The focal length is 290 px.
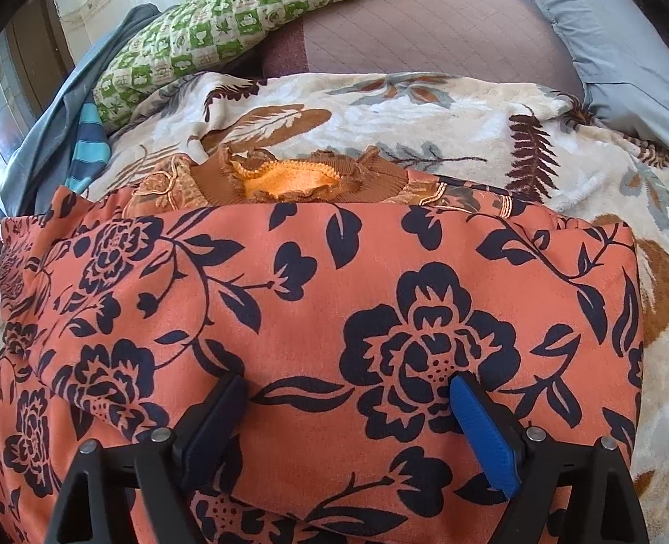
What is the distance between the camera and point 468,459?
0.082 m

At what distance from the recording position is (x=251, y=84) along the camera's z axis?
36.0 centimetres

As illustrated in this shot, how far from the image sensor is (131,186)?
8.20 inches

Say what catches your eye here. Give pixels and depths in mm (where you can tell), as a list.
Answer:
- teal striped cloth [88,147]
- cream leaf-print blanket [432,118]: 249 mm
- grey pillow [620,48]
- green checked pillow [226,34]

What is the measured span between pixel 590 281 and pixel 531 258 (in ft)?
0.120

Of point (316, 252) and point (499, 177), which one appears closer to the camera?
point (316, 252)

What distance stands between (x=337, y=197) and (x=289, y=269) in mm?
64

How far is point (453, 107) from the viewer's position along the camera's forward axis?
0.861 feet

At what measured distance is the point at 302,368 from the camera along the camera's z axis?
0.108 meters

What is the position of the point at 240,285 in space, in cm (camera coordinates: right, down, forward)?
(-4.3, 0.6, 12.7)

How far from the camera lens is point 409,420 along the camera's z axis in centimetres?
9.5

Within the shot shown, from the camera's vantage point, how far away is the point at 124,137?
35.0 centimetres

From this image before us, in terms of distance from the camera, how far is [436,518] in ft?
0.223

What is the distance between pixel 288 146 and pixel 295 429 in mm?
225

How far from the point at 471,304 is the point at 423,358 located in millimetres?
33

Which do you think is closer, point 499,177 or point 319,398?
point 319,398

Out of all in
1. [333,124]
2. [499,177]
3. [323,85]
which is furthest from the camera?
[323,85]

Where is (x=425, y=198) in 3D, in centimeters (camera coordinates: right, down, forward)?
(5.4, -4.5, 16.4)
